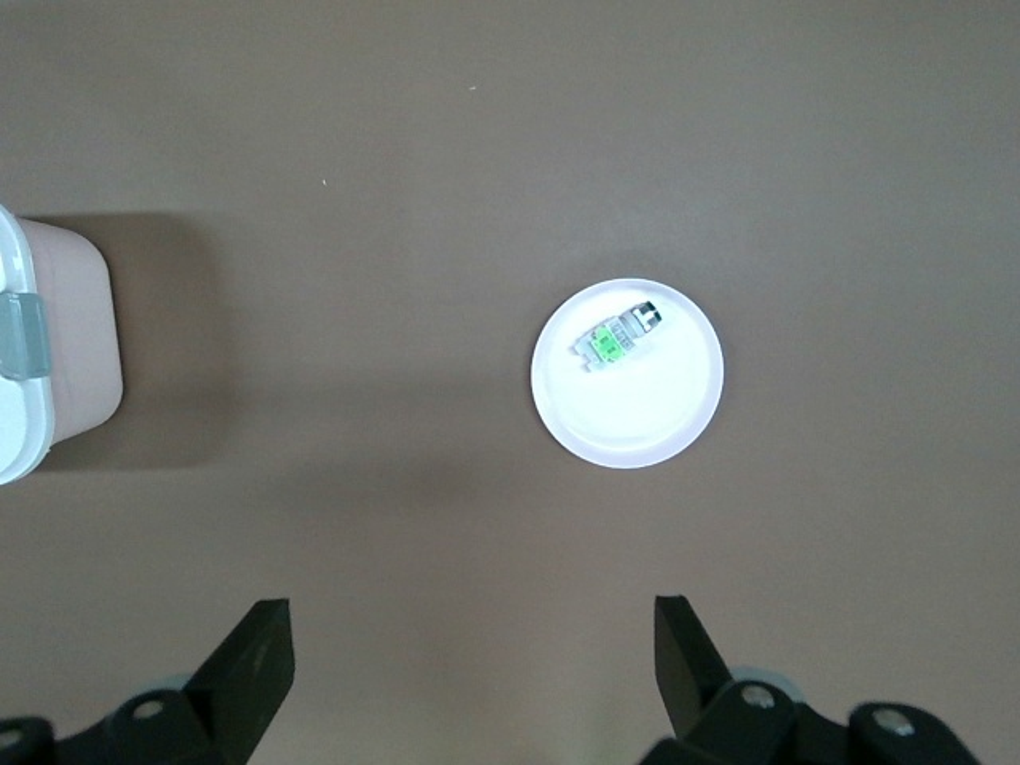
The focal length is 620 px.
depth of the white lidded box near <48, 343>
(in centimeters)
48.2 centimeters.
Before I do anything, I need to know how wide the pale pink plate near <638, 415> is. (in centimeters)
18.6 centimeters.
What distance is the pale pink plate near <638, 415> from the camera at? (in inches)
24.1 inches.
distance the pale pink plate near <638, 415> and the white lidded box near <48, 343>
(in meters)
0.511 meters.
